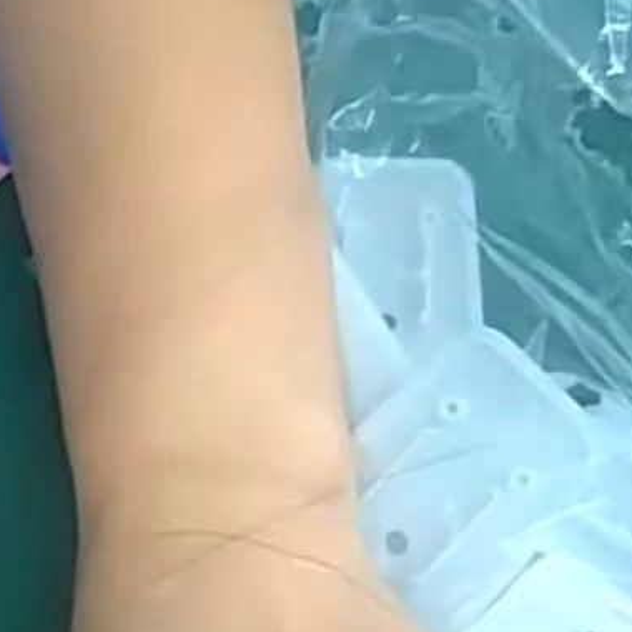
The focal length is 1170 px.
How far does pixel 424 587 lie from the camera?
23.3cm

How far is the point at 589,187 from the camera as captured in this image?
0.833 ft

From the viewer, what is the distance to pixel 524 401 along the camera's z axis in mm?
236

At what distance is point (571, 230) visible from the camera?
255 millimetres

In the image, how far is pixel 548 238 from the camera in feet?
0.841

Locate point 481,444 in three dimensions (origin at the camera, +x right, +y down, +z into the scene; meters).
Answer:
(0.034, 0.026, 0.236)

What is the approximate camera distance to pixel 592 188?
0.253 m

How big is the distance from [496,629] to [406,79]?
13.1 centimetres

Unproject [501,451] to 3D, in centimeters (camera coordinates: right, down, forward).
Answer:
(3.8, 2.7, 23.4)

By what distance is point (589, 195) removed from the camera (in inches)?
9.99

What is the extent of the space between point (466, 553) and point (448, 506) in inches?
0.43

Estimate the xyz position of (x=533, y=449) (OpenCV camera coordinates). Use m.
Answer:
(0.044, 0.027, 0.233)

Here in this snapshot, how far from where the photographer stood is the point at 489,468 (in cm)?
23.5

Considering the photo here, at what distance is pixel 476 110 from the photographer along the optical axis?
275 millimetres

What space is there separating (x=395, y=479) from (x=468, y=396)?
2.3cm
